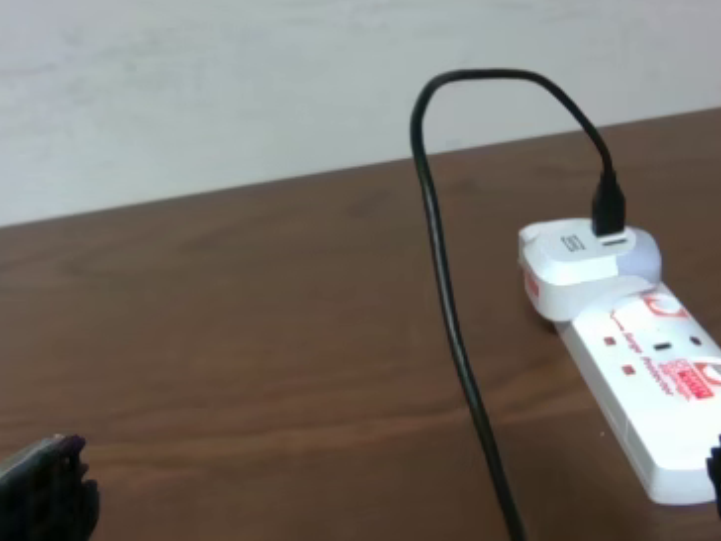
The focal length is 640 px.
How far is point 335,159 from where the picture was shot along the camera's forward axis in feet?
2.03

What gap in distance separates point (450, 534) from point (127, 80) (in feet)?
1.57

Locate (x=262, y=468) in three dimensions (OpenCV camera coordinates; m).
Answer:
(-0.048, 0.098, 0.323)

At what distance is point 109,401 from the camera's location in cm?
39.1

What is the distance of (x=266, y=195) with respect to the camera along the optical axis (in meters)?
0.60

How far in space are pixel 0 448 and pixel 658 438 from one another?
1.135 ft

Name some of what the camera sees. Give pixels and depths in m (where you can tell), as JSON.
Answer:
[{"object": "cable", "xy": [448, 276]}, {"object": "socket", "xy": [658, 379], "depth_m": 0.288}, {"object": "white adapter", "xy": [589, 260], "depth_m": 0.323}]

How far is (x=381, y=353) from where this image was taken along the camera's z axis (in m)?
0.38

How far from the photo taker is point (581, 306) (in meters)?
0.33

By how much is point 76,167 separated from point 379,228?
309 mm

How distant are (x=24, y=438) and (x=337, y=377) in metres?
0.18

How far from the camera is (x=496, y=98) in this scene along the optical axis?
59.2 centimetres

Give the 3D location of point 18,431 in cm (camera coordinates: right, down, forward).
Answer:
(-19.8, 9.3, 38.3)

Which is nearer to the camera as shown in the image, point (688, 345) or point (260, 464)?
point (688, 345)

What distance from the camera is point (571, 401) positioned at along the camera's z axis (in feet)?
1.06

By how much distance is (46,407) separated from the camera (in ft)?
1.30

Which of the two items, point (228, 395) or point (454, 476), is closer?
point (454, 476)

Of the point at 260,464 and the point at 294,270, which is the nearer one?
the point at 260,464
